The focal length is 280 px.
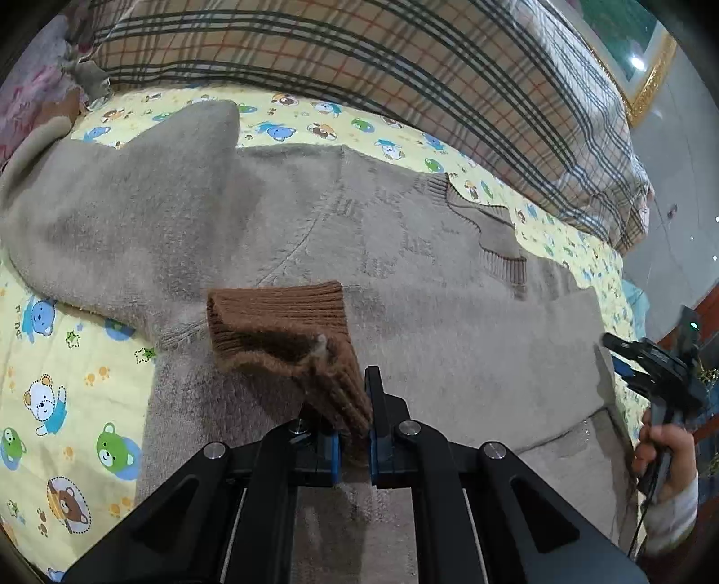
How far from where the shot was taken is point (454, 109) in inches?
11.69

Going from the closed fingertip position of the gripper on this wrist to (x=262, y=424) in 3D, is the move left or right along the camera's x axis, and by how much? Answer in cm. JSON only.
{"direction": "left", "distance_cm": 4.1}

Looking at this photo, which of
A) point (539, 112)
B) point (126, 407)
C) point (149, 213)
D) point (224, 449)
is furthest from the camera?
point (539, 112)

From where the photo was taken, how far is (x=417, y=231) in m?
0.217

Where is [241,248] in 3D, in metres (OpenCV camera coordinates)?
(-0.067, -0.032, 0.153)

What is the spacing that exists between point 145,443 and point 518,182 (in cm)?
55.1

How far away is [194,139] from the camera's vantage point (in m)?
0.120

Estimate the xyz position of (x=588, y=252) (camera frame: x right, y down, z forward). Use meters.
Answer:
(0.499, -0.107, 0.430)

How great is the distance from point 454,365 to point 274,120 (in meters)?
0.271

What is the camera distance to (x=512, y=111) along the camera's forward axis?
0.287 m

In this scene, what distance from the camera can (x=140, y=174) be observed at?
0.368ft

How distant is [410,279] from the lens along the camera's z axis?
19.2 cm

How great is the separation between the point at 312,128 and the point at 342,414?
0.265 meters

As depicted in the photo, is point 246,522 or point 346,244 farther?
point 346,244

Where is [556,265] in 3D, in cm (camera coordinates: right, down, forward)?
(27.6, -5.0, 30.5)

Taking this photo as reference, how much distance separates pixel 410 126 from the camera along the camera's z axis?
312 mm

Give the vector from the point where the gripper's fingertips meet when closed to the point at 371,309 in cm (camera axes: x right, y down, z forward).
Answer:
(1.0, -3.1, 3.7)

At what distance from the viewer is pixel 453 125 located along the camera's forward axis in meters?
0.318

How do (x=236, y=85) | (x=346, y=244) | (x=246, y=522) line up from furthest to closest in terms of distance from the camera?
(x=236, y=85) → (x=346, y=244) → (x=246, y=522)

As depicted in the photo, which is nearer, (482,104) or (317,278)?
(317,278)

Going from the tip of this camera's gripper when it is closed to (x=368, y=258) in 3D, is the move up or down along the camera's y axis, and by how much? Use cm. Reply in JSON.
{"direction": "up", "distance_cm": 6.4}

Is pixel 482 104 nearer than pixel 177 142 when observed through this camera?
No

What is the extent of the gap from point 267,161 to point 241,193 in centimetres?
4.3

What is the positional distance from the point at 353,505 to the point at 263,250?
14.7 centimetres

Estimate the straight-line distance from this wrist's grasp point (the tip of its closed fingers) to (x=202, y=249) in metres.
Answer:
0.102

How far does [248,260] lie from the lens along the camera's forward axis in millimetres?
151
